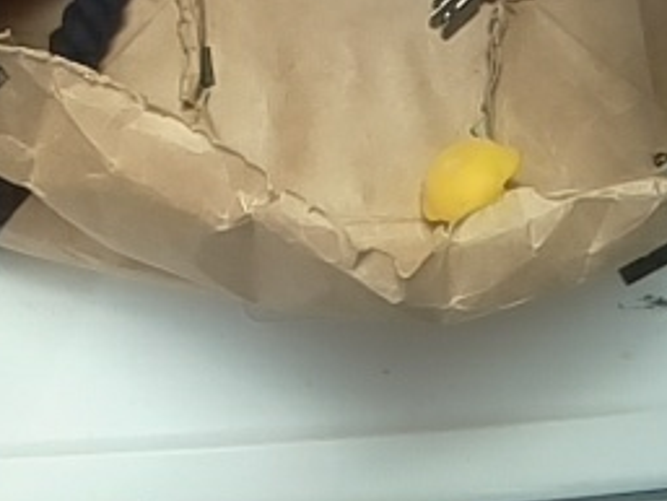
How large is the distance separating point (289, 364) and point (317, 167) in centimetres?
6.7

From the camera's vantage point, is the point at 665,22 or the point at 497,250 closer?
the point at 497,250

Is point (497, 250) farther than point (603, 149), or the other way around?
point (603, 149)

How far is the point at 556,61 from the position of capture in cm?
30.7

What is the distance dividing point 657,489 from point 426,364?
9.0 cm

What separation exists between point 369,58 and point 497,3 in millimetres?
48

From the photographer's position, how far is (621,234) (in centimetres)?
18.6

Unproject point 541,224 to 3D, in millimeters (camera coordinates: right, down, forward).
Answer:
(42, -5, 178)

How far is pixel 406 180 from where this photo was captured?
29.7 cm

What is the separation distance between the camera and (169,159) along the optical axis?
168 millimetres

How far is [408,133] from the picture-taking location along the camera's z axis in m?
0.299

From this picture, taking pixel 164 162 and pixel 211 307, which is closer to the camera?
pixel 164 162

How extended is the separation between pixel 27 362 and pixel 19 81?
139 mm

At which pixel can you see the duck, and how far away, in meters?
(471, 180), 0.277 meters

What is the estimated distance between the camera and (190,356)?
284 millimetres

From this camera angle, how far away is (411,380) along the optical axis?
28.9 centimetres

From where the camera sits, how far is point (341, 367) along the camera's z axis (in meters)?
0.288

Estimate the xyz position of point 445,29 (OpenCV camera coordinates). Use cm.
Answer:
(3.9, -7.6, 30.5)
